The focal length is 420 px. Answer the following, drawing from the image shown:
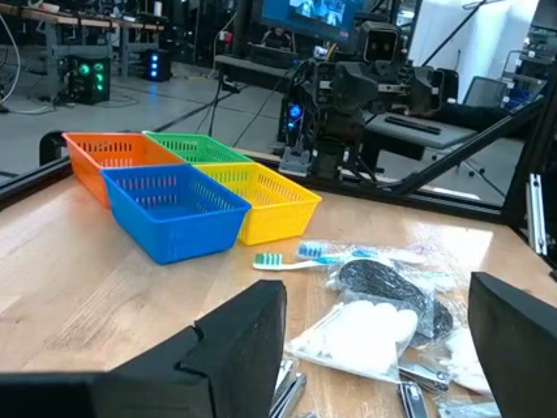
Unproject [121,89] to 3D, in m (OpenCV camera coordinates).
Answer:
(-1.828, -1.416, 5.307)

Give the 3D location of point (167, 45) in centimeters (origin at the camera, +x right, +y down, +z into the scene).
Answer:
(-116.4, -175.3, 472.8)

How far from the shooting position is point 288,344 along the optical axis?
36.4 centimetres

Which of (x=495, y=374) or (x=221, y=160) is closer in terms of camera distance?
(x=495, y=374)

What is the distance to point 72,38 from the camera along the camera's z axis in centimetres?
467.5

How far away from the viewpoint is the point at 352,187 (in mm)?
768

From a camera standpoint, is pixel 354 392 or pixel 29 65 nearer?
pixel 354 392

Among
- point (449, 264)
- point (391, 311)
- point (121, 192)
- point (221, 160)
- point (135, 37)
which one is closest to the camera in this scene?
point (391, 311)

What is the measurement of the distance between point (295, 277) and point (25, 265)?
258 millimetres

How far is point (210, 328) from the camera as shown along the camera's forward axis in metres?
0.076

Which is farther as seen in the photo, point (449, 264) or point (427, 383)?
point (449, 264)

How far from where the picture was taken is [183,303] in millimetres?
401

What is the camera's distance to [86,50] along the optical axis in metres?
4.517

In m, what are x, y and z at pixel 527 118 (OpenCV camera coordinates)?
(0.442, -0.162, 0.697)

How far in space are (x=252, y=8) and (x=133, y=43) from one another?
12.722 ft

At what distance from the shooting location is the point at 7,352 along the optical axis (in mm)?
323

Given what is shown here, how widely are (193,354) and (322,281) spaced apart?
0.414 meters

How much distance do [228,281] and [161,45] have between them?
15.789 feet

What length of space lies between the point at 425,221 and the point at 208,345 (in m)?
0.690

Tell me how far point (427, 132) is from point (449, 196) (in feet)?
1.522

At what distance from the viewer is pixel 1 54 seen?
4690mm

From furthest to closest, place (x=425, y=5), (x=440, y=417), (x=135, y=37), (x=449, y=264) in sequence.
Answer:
(x=135, y=37) > (x=425, y=5) > (x=449, y=264) > (x=440, y=417)

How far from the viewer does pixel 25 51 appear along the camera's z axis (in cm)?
473.3
